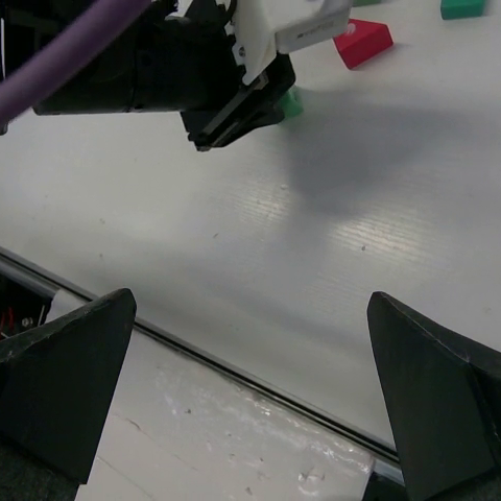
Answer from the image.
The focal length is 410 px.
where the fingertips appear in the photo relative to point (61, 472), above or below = above
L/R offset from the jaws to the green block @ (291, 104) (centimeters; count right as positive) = 2.8
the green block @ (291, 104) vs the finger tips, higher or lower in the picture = higher
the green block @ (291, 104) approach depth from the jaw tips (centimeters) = 24.7
